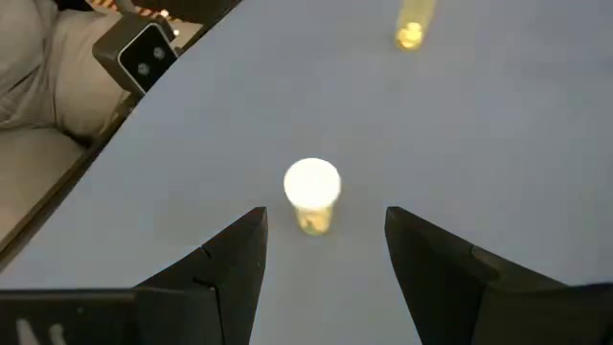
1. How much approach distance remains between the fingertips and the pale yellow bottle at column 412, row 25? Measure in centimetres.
17.3
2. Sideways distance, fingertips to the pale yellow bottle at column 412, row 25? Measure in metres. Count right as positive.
0.074
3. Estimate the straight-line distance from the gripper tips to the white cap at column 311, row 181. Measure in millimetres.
45
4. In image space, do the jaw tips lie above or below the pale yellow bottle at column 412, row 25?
below
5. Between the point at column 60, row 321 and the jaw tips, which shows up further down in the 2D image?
the point at column 60, row 321
